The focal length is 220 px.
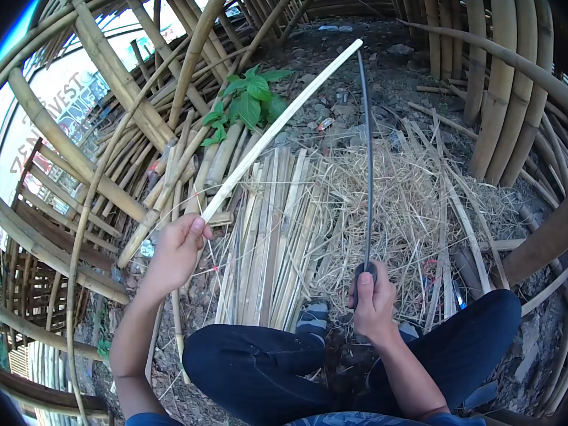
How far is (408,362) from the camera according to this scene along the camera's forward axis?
238 millimetres

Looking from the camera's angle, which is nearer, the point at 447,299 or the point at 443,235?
the point at 447,299

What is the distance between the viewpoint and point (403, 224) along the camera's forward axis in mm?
657

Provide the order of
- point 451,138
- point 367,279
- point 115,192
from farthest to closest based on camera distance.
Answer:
point 115,192
point 451,138
point 367,279

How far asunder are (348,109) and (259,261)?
3.265 ft

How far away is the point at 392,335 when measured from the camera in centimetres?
26.4

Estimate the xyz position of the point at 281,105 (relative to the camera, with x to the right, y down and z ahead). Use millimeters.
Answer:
(-16, -583, 1089)

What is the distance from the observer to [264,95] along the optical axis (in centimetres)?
100.0

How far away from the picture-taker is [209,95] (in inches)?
72.25

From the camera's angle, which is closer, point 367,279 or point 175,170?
point 367,279

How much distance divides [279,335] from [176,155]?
1073mm

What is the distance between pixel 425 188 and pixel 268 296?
70.0cm

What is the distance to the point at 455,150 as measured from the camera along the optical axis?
0.779 m

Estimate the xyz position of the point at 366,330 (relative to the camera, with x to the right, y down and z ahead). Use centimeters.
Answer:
(11.6, 16.8, 26.3)

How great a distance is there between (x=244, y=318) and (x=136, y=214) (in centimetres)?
89.8

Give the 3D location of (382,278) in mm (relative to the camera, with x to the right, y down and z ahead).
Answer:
(138, 91, 276)

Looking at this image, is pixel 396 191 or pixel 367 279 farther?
pixel 396 191

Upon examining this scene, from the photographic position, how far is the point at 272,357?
331 mm

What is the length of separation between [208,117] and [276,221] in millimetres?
797

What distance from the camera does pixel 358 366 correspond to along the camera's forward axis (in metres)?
0.538

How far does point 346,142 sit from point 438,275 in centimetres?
74.8

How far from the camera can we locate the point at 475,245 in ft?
1.558

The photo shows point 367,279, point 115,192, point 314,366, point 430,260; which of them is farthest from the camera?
point 115,192
